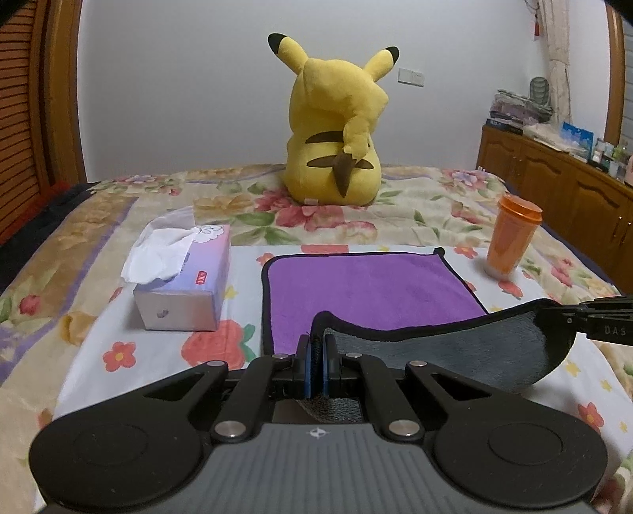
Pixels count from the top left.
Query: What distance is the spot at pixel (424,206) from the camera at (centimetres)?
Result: Approximately 71.9 centimeters.
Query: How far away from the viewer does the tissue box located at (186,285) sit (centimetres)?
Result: 27.5 centimeters.
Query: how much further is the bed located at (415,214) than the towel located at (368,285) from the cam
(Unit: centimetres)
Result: Looks like 28.2 centimeters.
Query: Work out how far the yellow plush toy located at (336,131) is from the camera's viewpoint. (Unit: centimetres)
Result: The camera is 59.9 centimeters from the yellow plush toy located at (336,131).
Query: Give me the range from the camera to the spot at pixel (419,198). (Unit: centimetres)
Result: I'd estimate 76.9 centimeters.
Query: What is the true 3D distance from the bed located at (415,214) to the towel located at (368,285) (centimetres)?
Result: Best guess: 36.4 centimeters.
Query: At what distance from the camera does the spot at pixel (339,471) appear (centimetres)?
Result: 4.7 centimeters or so.
